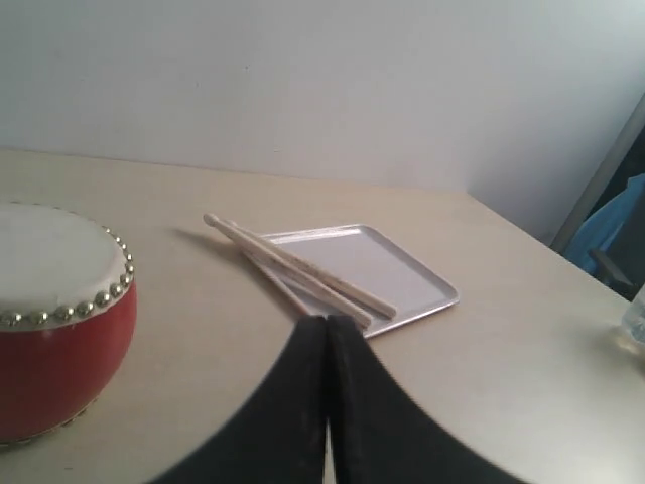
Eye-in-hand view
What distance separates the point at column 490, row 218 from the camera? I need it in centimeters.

105cm

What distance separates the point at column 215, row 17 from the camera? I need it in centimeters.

65cm

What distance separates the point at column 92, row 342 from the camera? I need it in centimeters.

28cm

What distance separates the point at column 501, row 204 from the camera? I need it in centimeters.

128cm

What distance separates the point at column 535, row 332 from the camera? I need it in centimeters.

66cm

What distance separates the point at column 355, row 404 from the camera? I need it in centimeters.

8cm

